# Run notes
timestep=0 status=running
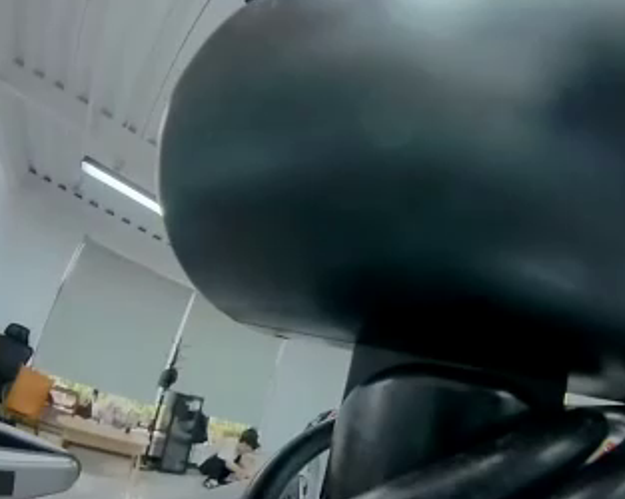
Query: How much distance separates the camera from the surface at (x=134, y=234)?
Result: Approximately 4.03 m
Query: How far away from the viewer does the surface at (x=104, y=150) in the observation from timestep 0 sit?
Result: Approximately 2.66 m
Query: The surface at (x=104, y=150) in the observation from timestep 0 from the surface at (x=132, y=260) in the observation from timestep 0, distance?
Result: Approximately 1.78 m
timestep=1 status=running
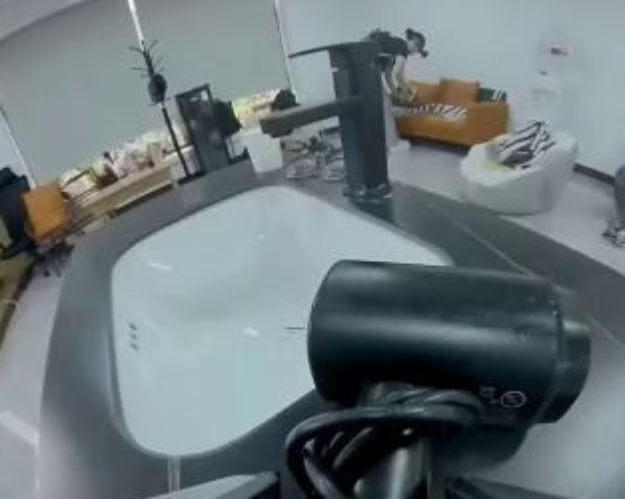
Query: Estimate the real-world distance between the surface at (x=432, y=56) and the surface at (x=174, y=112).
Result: Approximately 2.94 m
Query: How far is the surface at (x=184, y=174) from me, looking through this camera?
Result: Approximately 3.64 m
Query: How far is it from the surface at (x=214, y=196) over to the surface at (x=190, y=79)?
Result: Approximately 3.78 m
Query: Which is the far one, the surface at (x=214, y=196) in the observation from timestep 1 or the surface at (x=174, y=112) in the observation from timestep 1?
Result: The surface at (x=174, y=112) in the observation from timestep 1
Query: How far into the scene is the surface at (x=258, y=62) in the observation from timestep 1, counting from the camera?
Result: Approximately 3.89 m
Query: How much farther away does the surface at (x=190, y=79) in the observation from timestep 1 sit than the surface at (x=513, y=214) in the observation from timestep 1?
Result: Approximately 1.82 m
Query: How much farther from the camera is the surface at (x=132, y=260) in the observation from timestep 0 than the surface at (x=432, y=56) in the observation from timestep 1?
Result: 0.78 m
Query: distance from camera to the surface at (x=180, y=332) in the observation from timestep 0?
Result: Approximately 4.10 m
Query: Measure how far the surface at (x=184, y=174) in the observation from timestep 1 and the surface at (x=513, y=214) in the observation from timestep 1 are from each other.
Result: Approximately 3.44 m
